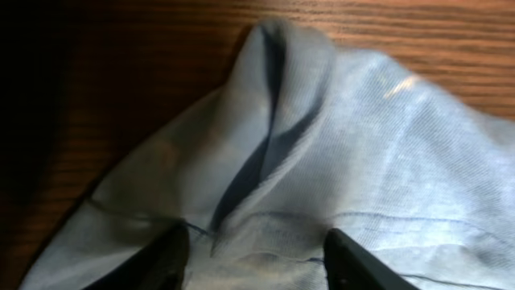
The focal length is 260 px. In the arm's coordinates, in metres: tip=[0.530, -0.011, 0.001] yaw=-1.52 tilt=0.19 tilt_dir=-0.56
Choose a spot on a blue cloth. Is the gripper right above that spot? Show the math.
Blue cloth: at (330, 143)
Going straight down, the gripper lands at: (255, 234)
Error right in the picture ≈ 0.026 m
Error up in the picture ≈ 0.035 m
Picture right, in the arm's axes = (cos(yaw), sin(yaw)) = (cos(-1.52), sin(-1.52)) = (0.051, -0.999)
Picture up, in the arm's axes = (-sin(yaw), cos(yaw)) = (0.999, 0.051)
Move = error right × picture right + error up × picture up = 0.026 × (0.051, -0.999) + 0.035 × (0.999, 0.051) = (0.036, -0.024) m
New position = tip + move = (0.530, -0.011) + (0.036, -0.024) = (0.566, -0.035) m
Distance to move = √(0.036² + (-0.024)²) = 0.043 m
Lined up (within 0.02 m)? 0.043 ≥ 0.02, so no
